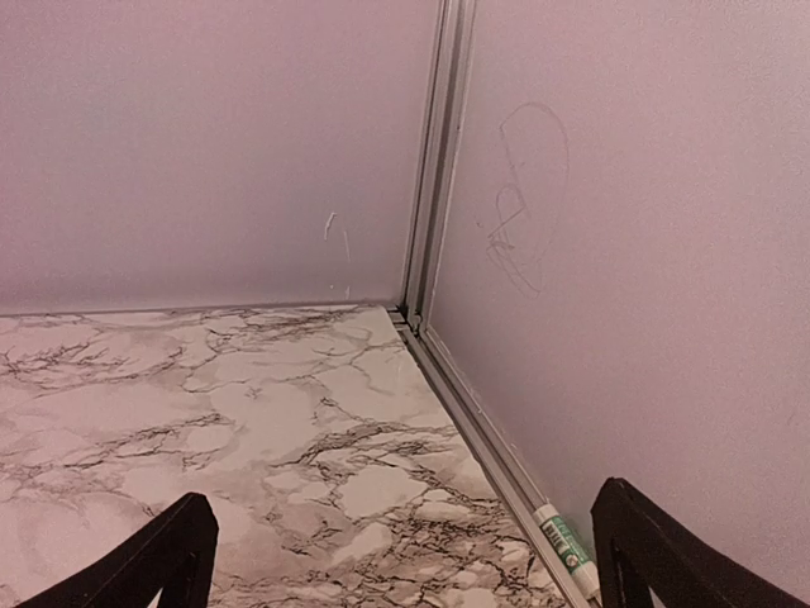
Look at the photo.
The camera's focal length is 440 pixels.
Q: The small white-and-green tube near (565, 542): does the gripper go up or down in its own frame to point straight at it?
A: Down
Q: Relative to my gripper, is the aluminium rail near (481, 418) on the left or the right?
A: Right
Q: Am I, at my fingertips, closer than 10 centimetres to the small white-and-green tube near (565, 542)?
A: No
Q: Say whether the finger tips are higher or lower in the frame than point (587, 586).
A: Higher
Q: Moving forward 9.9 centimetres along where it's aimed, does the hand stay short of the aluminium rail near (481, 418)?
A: Yes
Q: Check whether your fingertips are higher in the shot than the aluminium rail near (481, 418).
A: No
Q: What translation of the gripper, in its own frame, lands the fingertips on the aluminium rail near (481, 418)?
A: 7.9 centimetres right, 17.2 centimetres down, 23.2 centimetres forward
